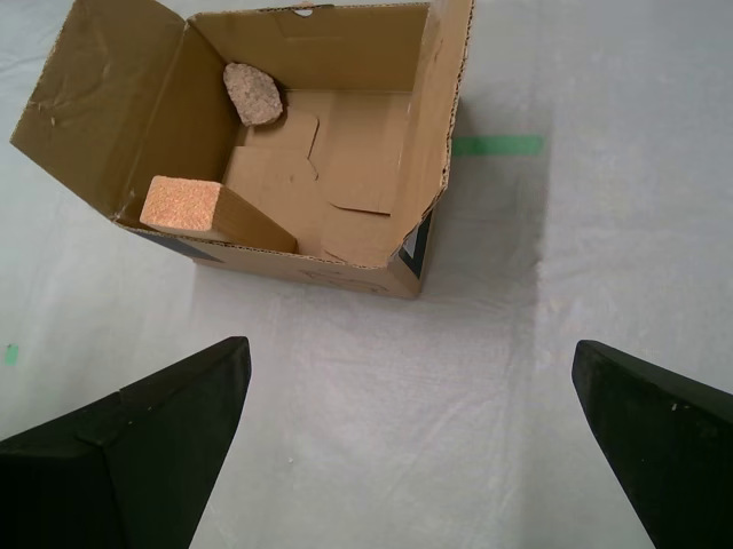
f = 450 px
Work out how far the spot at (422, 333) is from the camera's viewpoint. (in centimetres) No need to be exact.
Somewhere near 36 centimetres.
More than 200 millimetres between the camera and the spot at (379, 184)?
Yes.
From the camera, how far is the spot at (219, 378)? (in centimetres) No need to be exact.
The camera is 9 centimetres from the spot at (219, 378).
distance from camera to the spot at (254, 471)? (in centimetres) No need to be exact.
37 centimetres, roughly.
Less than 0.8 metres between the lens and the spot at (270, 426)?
Yes.
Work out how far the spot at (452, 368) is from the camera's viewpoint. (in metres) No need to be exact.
Looks like 0.35 metres.
